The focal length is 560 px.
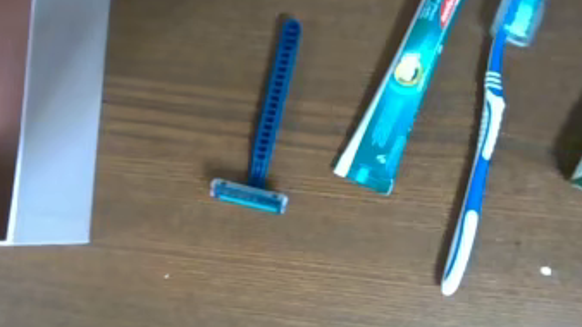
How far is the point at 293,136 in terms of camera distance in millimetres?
339

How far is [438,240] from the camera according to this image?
1.079 feet

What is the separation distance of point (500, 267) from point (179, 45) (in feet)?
0.768

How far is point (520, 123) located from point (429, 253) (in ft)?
0.312

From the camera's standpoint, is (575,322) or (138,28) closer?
(575,322)

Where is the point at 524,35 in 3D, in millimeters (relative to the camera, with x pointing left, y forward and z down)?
(-135, 330, -74)

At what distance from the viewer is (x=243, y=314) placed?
327mm

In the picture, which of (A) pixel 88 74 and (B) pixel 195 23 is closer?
(A) pixel 88 74

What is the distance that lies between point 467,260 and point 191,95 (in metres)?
0.192

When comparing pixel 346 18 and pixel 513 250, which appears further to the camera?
pixel 346 18

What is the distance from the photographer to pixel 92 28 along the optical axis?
0.326 m

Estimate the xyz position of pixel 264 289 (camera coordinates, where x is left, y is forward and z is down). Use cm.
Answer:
(1.6, 32.8, 7.5)

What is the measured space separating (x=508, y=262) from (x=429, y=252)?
1.80 inches

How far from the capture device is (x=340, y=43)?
1.136 feet

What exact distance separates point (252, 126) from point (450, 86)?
0.398ft

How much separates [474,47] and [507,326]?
0.166 m

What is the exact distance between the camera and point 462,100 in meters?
0.339

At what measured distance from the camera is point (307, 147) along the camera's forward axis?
338mm

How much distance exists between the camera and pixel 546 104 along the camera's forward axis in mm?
338

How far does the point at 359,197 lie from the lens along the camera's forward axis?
33.3 cm

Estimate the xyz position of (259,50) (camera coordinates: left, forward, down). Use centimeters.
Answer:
(2.0, 34.7, -6.9)
